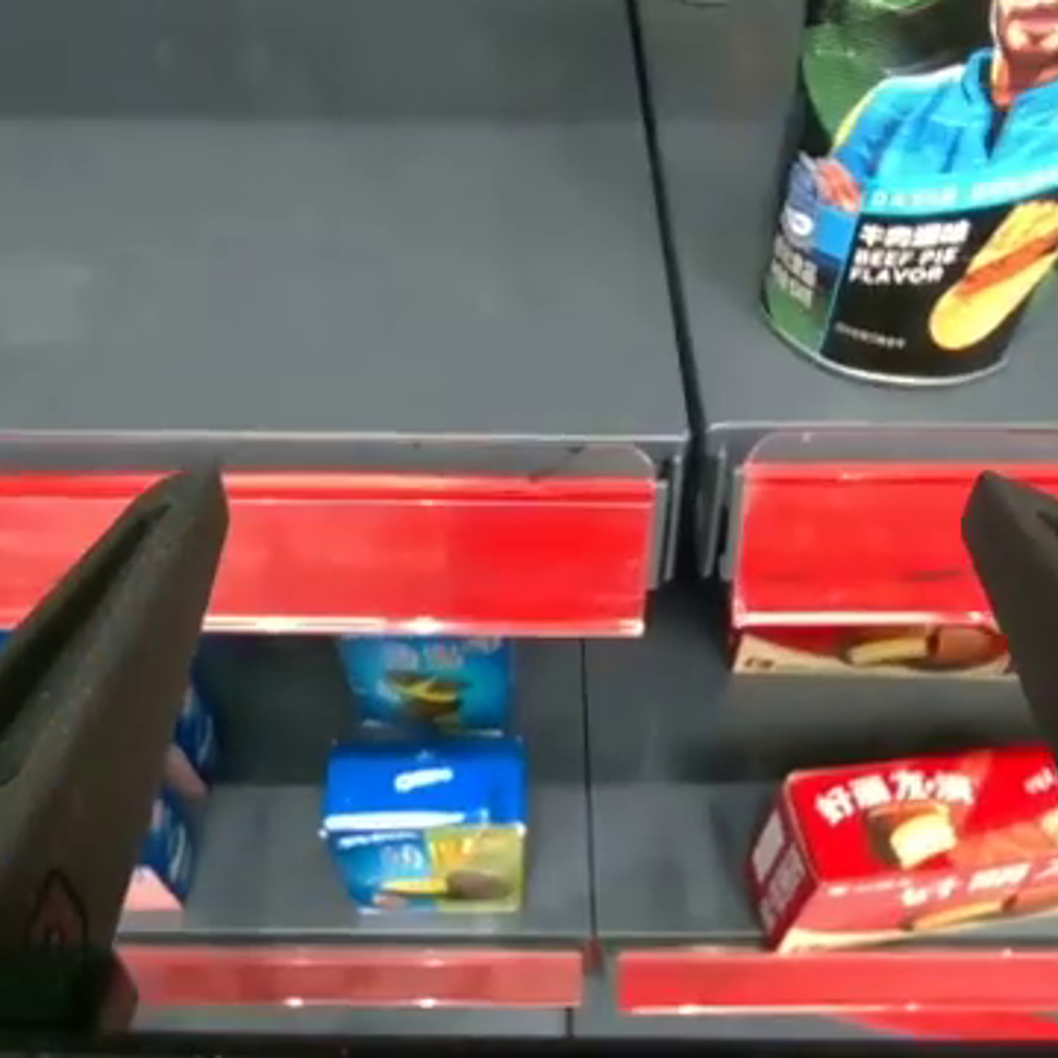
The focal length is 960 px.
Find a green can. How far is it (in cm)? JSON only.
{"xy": [980, 101], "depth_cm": 18.3}
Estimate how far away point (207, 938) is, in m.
0.541
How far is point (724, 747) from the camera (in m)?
0.608
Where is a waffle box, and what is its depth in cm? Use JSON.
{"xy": [912, 847], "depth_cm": 46.9}
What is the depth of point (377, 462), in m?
0.227
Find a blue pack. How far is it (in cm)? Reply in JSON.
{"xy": [424, 803], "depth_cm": 46.3}
